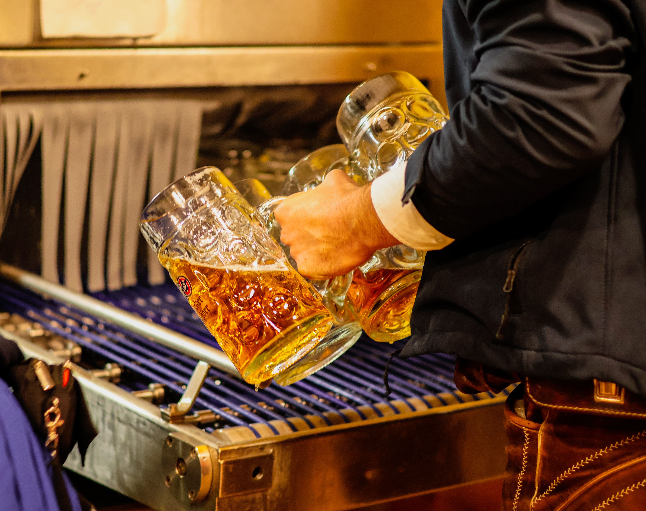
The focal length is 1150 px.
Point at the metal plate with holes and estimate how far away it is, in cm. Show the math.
Position in the image: (186, 469)
Opposite edges: (176, 433), (196, 502)
Size in pixels = √((196 - 176)² + (502 - 433)²) = 72 px
Real size ≈ 7.4 cm
Depth = focal length × real size / size in pixels = 1150 × 7.4 / 72 = 118.2 cm
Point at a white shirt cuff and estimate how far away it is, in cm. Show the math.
Position in the image: (404, 213)
Opposite edges: (376, 178), (431, 249)
Size in pixels = √((431 - 376)² + (249 - 178)²) = 90 px
Real size ≈ 7.9 cm
Depth = focal length × real size / size in pixels = 1150 × 7.9 / 90 = 100.9 cm
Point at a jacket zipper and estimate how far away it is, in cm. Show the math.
Position in the image: (508, 290)
Opposite edges: (499, 340), (521, 244)
Size in pixels = √((521 - 499)² + (340 - 244)²) = 98 px
Real size ≈ 8.5 cm
Depth = focal length × real size / size in pixels = 1150 × 8.5 / 98 = 99.7 cm
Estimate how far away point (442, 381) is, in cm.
150.3
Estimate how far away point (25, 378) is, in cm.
109.0
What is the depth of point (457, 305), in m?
1.055
